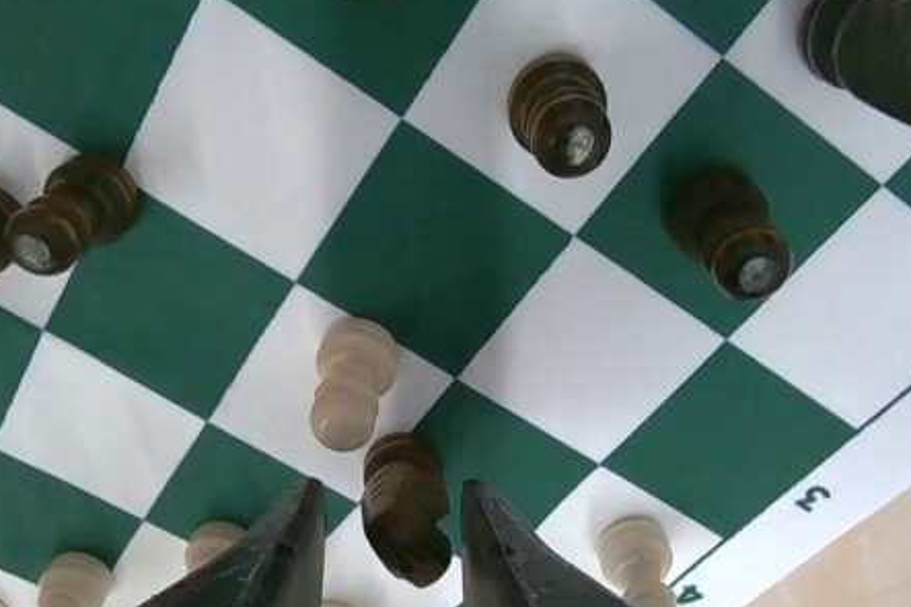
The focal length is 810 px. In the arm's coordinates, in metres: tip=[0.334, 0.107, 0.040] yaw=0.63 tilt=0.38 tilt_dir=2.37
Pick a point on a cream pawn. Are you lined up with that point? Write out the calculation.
Cream pawn: at (346, 385)
Where the gripper would land: (393, 498)
Error right in the image ≈ -0.008 m
Error up in the image ≈ 0.021 m
Image right, in the arm's axes = (cos(yaw), sin(yaw)) = (cos(0.63), sin(0.63)) = (0.808, 0.589)
Image up, in the arm's axes = (-sin(yaw), cos(yaw)) = (-0.589, 0.808)
Move = error right × image right + error up × image up = -0.008 × (0.808, 0.589) + 0.021 × (-0.589, 0.808) = (-0.019, 0.012) m
Goal = tip + move = (0.334, 0.107) + (-0.019, 0.012) = (0.315, 0.119) m
Length of the move = √((-0.019)² + 0.012²) = 0.022 m
Lined up (within 0.02 m)? 0.022 ≥ 0.02, so no
